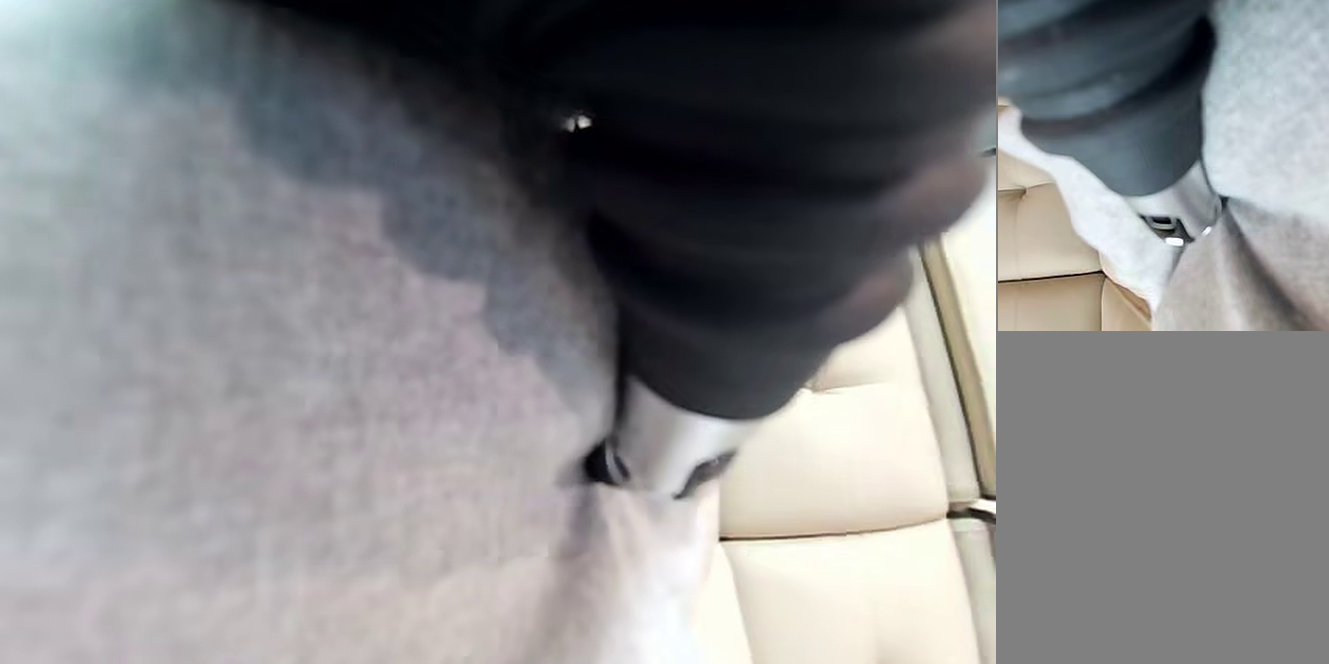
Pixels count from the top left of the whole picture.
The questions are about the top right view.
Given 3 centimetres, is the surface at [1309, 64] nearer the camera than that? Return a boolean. false
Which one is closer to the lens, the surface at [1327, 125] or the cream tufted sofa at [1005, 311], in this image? the surface at [1327, 125]
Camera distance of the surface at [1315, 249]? 8.4 centimetres
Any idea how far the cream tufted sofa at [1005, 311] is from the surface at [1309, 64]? 107.3 centimetres
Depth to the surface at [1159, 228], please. 10.2 centimetres
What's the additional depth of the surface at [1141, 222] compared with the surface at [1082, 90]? 3.5 centimetres
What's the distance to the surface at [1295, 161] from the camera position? 7.8 centimetres
